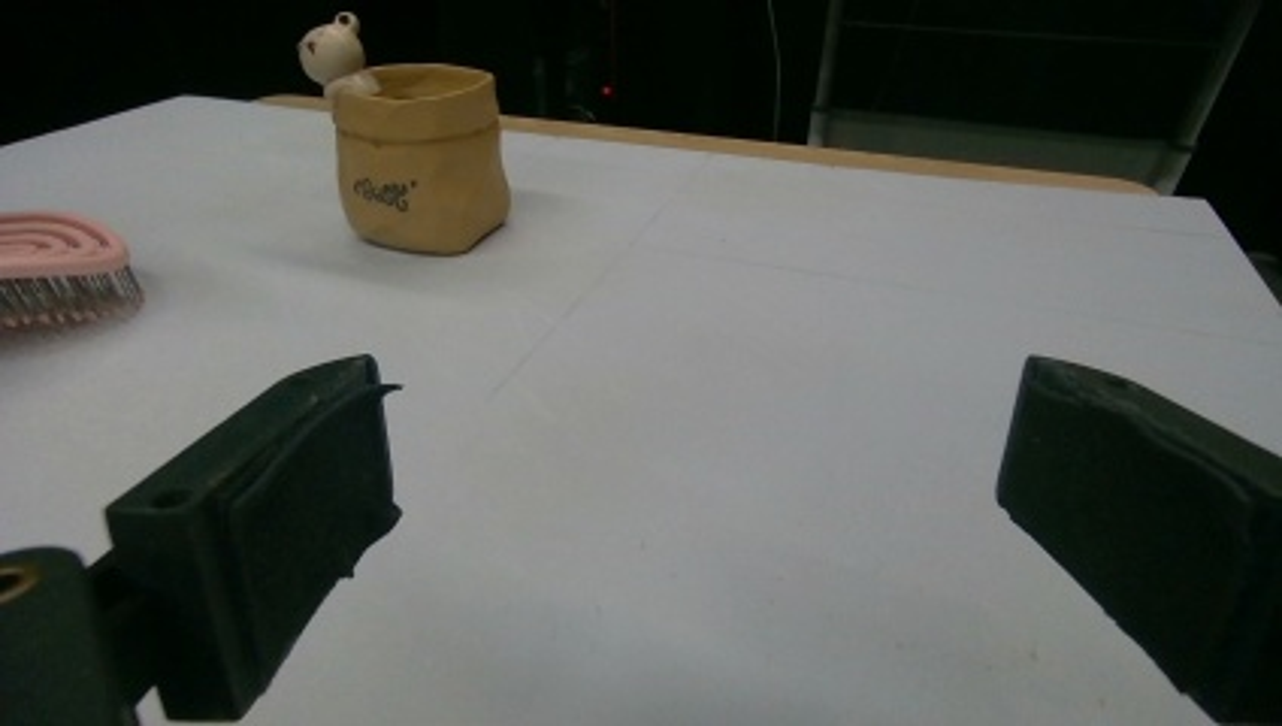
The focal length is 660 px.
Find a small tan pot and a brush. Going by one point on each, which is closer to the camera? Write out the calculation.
Small tan pot: at (424, 195), depth ≈ 30.9 cm
Brush: at (68, 285), depth ≈ 27.0 cm
Compare the depths: 27.0 < 30.9
Closer to the camera: brush
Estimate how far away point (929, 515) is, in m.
0.190
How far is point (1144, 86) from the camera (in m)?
1.363
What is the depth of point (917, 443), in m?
0.214
